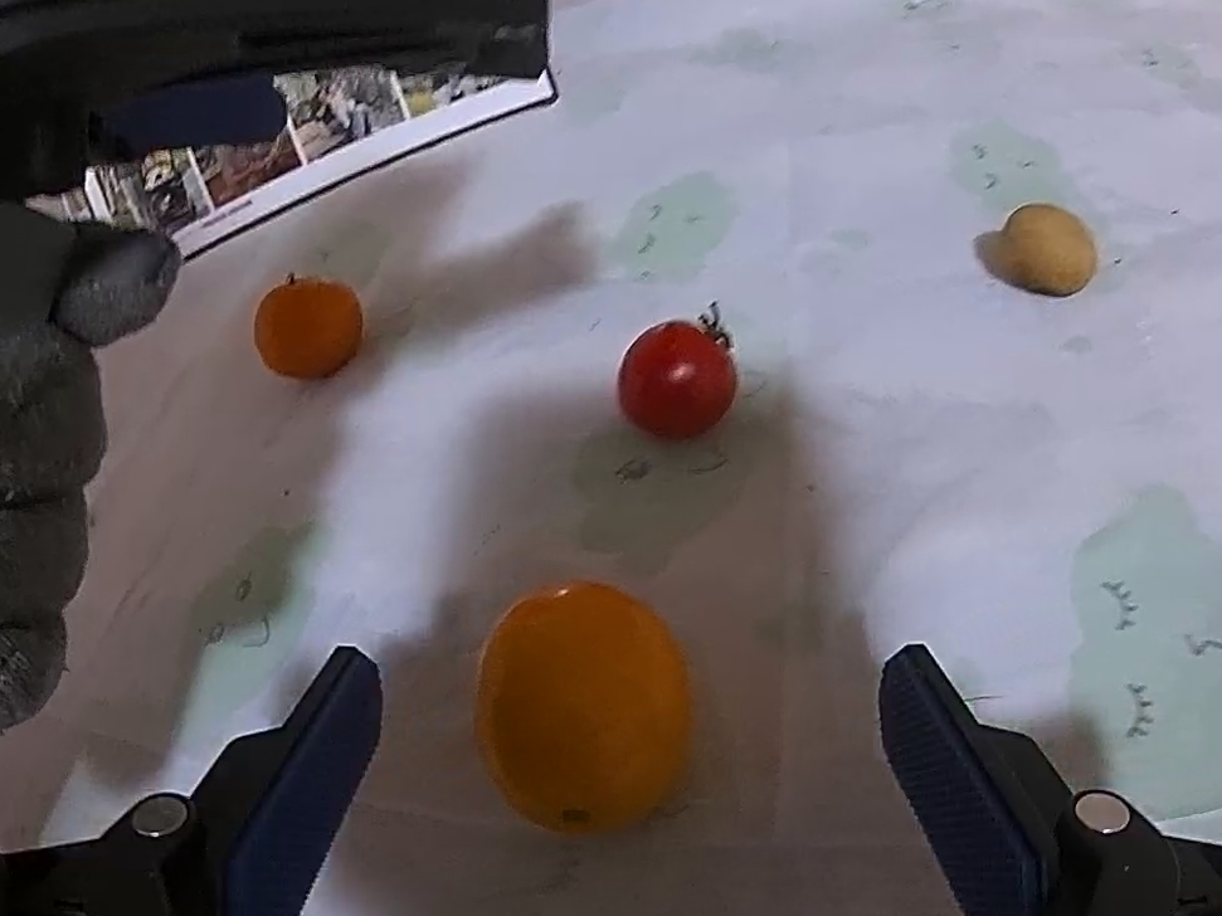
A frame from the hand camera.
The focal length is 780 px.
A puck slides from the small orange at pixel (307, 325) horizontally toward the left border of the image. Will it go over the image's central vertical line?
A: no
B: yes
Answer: A: no
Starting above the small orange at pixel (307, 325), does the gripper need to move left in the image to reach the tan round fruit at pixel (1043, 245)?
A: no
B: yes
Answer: A: no
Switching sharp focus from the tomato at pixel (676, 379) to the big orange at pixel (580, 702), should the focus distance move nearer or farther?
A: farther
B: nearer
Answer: B: nearer
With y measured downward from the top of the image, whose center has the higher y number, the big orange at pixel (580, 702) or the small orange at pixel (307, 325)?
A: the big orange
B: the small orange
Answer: A: the big orange
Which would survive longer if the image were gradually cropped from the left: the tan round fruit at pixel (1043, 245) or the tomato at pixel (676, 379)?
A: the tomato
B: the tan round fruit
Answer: B: the tan round fruit
